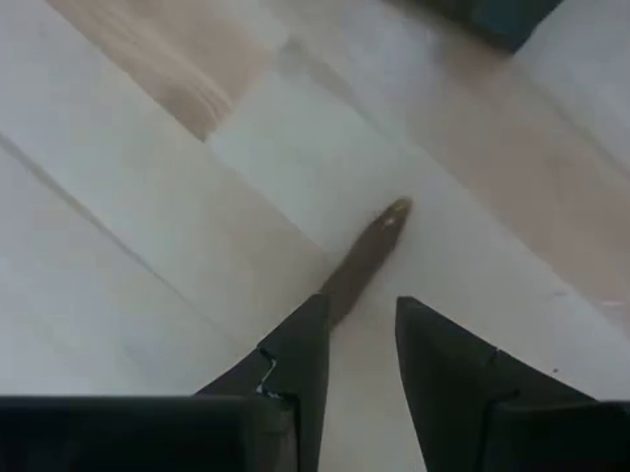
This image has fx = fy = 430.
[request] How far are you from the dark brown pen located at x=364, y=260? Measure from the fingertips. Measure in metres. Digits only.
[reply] 0.027
